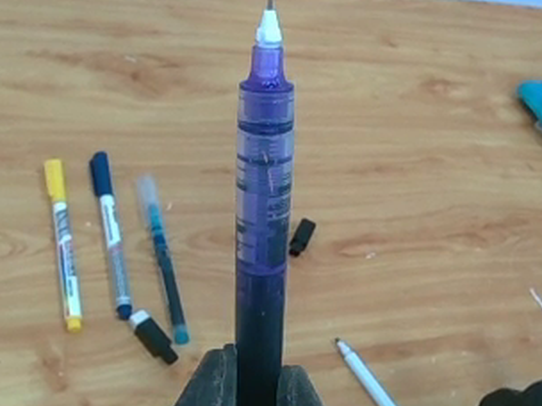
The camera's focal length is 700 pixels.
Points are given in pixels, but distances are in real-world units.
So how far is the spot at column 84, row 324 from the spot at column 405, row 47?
480 millimeters
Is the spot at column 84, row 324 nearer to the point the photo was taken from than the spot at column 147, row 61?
yes
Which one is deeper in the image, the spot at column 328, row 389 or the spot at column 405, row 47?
the spot at column 405, row 47
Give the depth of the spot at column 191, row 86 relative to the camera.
627 millimeters
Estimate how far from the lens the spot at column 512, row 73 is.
798 millimeters
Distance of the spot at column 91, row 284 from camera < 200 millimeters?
no
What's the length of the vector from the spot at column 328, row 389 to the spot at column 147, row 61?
332 millimeters
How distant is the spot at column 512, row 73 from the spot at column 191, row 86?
382 millimeters
